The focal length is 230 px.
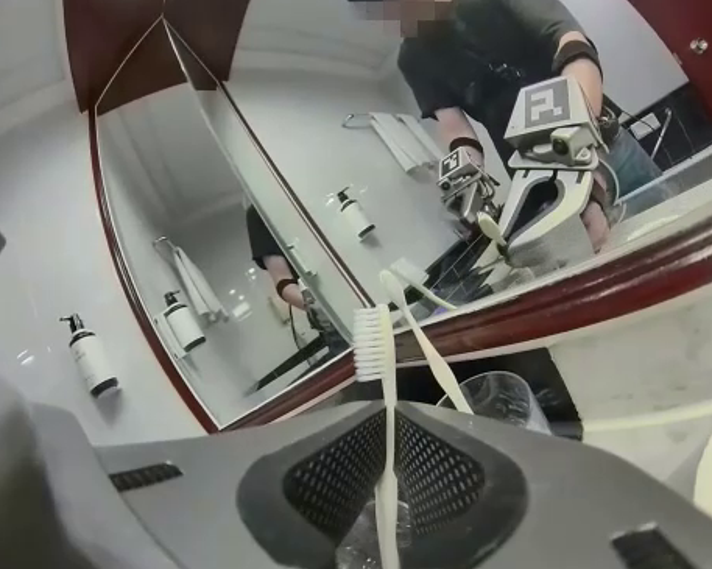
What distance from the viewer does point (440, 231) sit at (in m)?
1.03

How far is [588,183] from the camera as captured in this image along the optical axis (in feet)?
0.46

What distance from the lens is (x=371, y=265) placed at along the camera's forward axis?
759mm

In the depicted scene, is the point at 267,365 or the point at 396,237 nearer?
the point at 396,237

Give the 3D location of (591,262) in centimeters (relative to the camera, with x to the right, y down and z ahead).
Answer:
(12.4, -1.1, 8.8)

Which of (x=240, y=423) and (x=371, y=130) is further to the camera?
(x=371, y=130)

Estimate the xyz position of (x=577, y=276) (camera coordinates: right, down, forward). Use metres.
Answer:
(0.119, -0.004, 0.094)

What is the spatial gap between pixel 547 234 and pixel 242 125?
94.7 cm

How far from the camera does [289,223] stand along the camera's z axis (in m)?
0.67

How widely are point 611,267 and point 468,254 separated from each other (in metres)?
1.10

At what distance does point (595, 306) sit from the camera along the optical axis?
87 millimetres

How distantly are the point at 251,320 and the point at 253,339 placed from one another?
128mm

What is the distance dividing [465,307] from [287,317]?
163.5 centimetres

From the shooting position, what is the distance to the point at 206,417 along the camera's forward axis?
1.351 feet

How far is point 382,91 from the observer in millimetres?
1318

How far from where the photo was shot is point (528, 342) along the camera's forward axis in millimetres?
126

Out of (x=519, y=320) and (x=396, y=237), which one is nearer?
(x=519, y=320)

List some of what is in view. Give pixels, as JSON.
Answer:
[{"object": "white toothbrush", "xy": [371, 345]}, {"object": "clear glass cup", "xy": [505, 398]}]
